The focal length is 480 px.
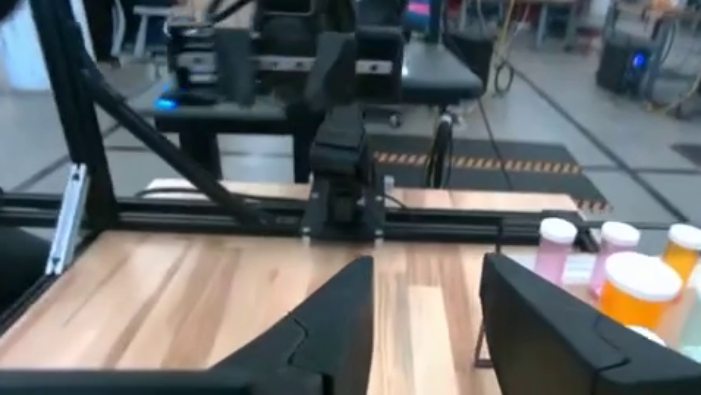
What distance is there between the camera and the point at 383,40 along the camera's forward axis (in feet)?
1.246

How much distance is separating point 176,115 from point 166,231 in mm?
395

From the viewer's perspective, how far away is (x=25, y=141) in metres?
3.302

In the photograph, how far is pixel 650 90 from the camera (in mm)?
4349

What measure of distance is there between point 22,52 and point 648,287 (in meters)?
4.568

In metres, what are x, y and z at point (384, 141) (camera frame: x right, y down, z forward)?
(0.247, -0.390, 3.315)

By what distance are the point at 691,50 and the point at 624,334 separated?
5.702m

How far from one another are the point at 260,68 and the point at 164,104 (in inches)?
29.67

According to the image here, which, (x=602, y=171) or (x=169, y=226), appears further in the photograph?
(x=602, y=171)

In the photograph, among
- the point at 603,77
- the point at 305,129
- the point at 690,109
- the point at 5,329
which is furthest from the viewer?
the point at 603,77

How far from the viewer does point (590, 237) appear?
69.4 cm

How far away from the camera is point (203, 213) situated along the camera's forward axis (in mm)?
759

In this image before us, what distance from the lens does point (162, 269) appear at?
0.656m

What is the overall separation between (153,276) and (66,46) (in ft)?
1.018

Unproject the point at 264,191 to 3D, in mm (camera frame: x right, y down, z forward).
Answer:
(-150, -11, 854)

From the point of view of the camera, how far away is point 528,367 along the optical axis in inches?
3.01

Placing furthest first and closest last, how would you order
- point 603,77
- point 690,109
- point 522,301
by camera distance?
1. point 603,77
2. point 690,109
3. point 522,301

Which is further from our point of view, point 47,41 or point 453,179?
point 453,179

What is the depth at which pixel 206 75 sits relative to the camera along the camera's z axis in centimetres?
39.3

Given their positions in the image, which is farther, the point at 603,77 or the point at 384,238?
the point at 603,77

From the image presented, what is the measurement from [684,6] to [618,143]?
2154 mm

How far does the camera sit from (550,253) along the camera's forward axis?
0.361 metres

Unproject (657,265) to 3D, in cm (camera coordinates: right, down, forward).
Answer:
(21.1, 4.6, 30.9)
